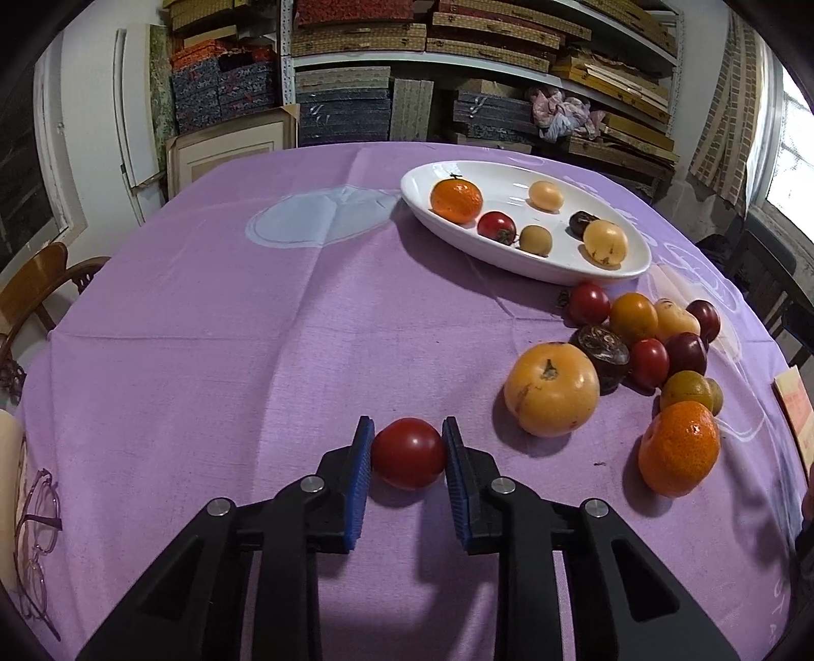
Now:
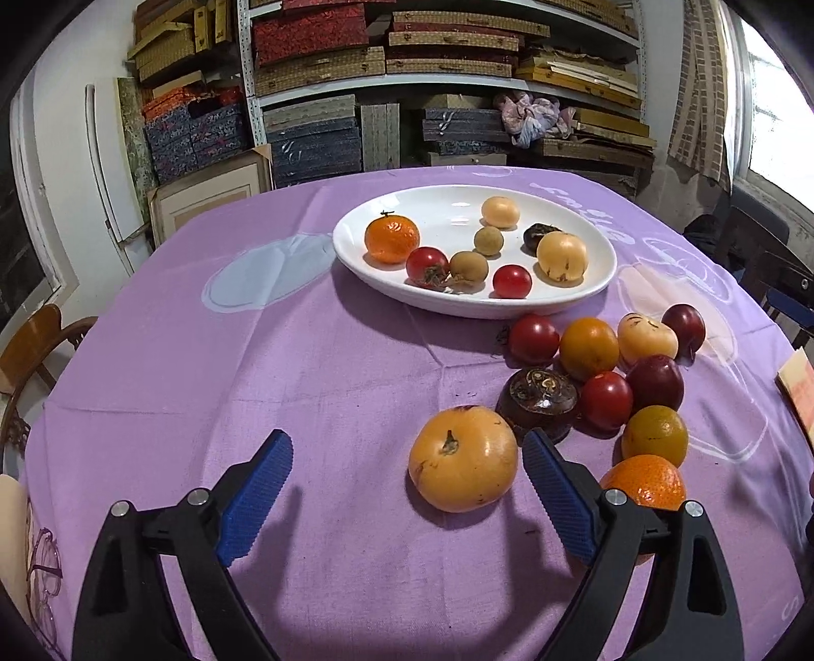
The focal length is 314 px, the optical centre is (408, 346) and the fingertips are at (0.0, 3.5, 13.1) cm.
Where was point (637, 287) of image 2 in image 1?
[662, 282]
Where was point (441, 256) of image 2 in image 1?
[511, 222]
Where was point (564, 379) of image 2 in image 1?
[619, 339]
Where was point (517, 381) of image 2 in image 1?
[584, 333]
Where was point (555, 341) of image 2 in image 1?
[607, 309]
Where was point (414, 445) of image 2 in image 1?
[513, 373]
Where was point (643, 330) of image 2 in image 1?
[675, 312]
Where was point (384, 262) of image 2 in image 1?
[450, 220]
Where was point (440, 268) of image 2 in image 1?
[511, 233]
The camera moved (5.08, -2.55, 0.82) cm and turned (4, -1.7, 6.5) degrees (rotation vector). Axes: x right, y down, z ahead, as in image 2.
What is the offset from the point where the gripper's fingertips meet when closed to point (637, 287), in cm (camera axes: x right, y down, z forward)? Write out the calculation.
Same point in image 1: (662, 282)
Lens distortion: too large to triangulate
Estimated depth ≈ 24.4 cm
Right of the camera ≈ 22.5 cm
Down from the camera ≈ -5.8 cm
From the fingertips = (right, down, depth) − fingertips = (22.5, -5.8, 24.4) − (0.0, 3.5, 13.1) = (22.5, -9.3, 11.3) cm
Between the fingers? no
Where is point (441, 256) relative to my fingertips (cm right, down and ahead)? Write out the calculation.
Same point in image 1: (511, 222)
Lens distortion: too large to triangulate
Estimated depth ≈ 21.6 cm
Right of the camera ≈ 2.3 cm
Down from the camera ≈ -6.4 cm
From the fingertips = (right, down, depth) − fingertips = (2.3, -6.4, 21.6) − (0.0, 3.5, 13.1) = (2.3, -9.9, 8.5) cm
Between the fingers? no
